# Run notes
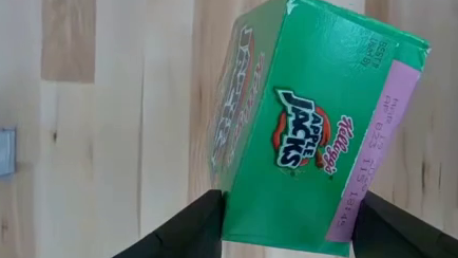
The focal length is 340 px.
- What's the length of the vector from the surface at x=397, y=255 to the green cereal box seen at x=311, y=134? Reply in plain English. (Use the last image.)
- Close to 3.8 centimeters.
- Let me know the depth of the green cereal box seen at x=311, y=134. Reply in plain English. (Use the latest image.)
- The camera is 9.5 centimeters from the green cereal box seen at x=311, y=134.
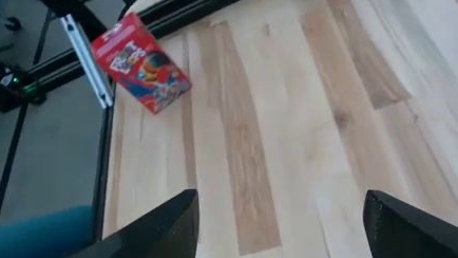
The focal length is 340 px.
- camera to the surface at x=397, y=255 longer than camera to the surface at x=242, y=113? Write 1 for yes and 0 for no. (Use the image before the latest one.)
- 0
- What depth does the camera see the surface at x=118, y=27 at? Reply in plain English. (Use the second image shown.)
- Estimated at 43.9 centimeters.
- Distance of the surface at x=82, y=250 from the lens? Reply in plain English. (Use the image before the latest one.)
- The depth is 32.2 centimeters.
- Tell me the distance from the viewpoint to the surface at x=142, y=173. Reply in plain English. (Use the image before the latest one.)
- Roughly 32.8 centimeters from the viewpoint.
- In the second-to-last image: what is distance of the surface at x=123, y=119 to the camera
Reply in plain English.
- About 32.7 centimeters.
